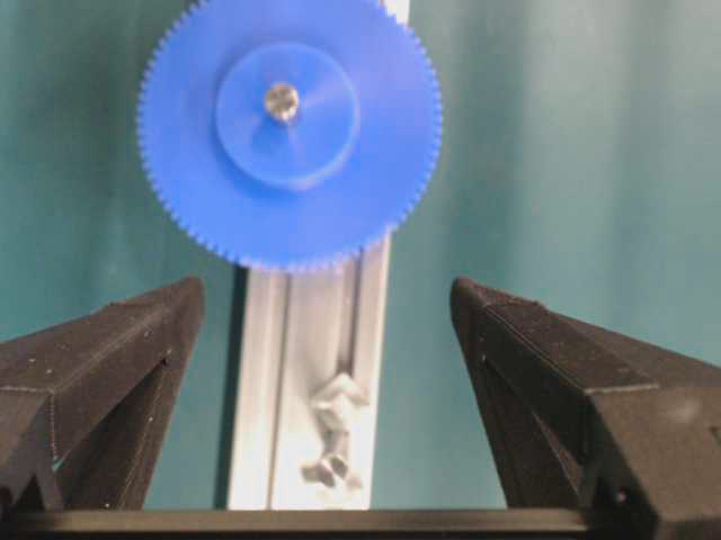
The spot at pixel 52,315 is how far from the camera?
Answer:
Somewhere near 0.346 m.
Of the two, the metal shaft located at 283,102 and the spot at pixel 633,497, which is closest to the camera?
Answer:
I'd say the spot at pixel 633,497.
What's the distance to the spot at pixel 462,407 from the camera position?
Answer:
I'd estimate 0.338 m.
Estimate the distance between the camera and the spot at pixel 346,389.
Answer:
0.313 m or so.
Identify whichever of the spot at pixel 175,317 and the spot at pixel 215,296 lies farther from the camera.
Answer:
The spot at pixel 215,296, it's more distant.
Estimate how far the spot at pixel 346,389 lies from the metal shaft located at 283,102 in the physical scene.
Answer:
About 0.126 m.
